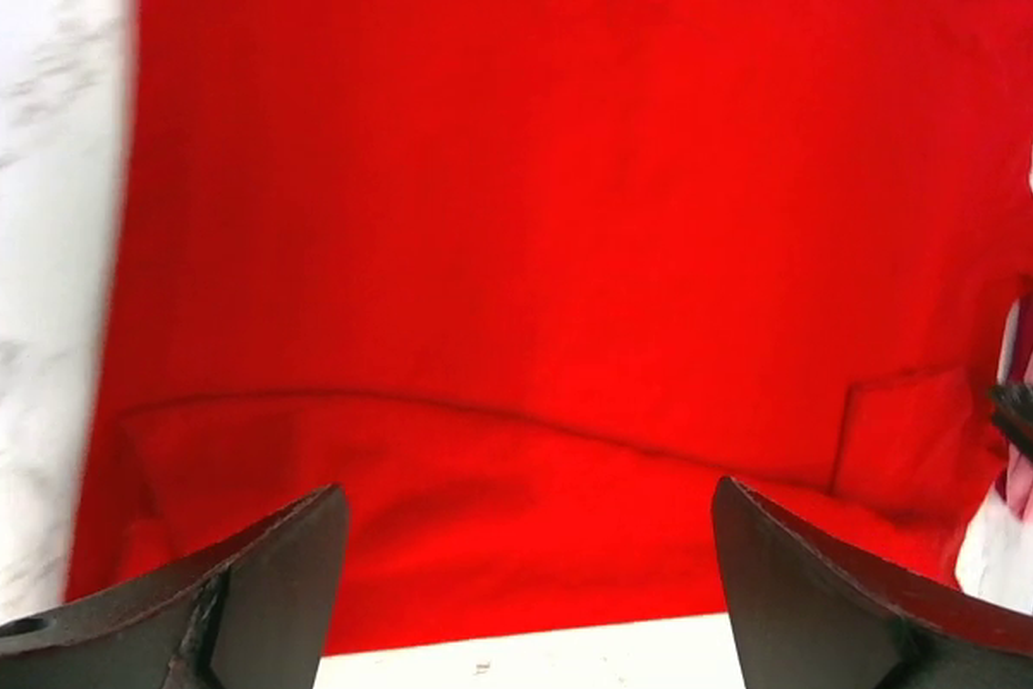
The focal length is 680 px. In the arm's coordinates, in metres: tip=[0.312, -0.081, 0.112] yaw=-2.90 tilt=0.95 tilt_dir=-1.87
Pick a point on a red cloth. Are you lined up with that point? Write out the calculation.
Red cloth: pixel (461, 265)
Spot straight below the gripper: (362, 445)
Gap right in the image ~ 0.040 m
Gap up in the image ~ 0.062 m
Image right, in the arm's axes = (cos(yaw), sin(yaw)) = (cos(-2.90), sin(-2.90)) = (-0.971, -0.239)
Image up, in the arm's axes = (-sin(yaw), cos(yaw)) = (0.239, -0.971)
Move = gap right * image right + gap up * image up = 0.040 * (-0.971, -0.239) + 0.062 * (0.239, -0.971) = (-0.024, -0.070) m
New position = tip + move = (0.312, -0.081) + (-0.024, -0.070) = (0.288, -0.151) m
Length of the move = sqrt((-0.024)**2 + (-0.070)**2) = 0.074 m
Lined up (within 0.02 m)? 0.074 >= 0.02, so no
